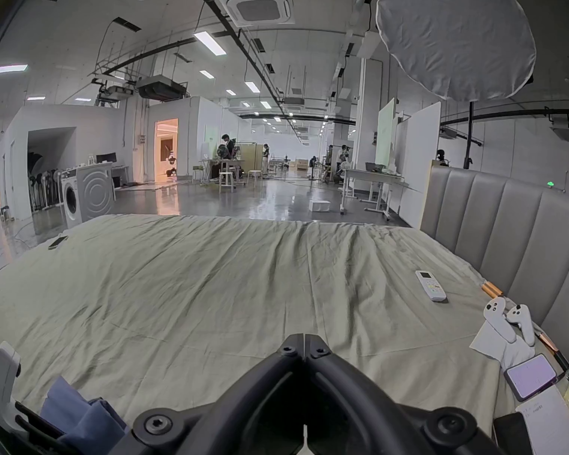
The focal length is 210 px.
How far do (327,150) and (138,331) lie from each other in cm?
737.4

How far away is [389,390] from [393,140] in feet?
13.385

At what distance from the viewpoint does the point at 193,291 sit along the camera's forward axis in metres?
0.443

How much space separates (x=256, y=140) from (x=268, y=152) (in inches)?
30.69

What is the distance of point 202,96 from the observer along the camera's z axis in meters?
6.698

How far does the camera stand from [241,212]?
3.236 meters

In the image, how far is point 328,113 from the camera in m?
6.982

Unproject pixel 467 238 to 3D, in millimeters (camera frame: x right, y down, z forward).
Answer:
(678, 28, 596)

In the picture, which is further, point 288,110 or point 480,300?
point 288,110

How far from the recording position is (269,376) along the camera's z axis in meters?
0.058

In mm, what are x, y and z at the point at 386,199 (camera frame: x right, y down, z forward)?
(2054, -593, 3988)

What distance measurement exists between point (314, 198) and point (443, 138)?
7.635 m

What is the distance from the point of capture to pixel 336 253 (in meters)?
0.662

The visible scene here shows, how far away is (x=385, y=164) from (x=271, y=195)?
239.3 centimetres

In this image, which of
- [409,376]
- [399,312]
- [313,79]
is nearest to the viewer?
[409,376]

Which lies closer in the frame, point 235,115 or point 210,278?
point 210,278

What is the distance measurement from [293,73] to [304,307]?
8.724 metres

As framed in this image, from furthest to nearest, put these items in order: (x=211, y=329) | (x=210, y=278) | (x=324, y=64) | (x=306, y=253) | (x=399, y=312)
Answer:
(x=324, y=64), (x=306, y=253), (x=210, y=278), (x=399, y=312), (x=211, y=329)

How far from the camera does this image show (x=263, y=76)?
5.959 metres

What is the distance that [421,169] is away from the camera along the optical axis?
2.427 meters

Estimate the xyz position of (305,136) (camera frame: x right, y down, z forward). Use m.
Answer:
(0.670, -3.196, 7.012)

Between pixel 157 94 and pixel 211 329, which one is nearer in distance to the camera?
pixel 211 329

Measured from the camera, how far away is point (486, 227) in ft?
1.636
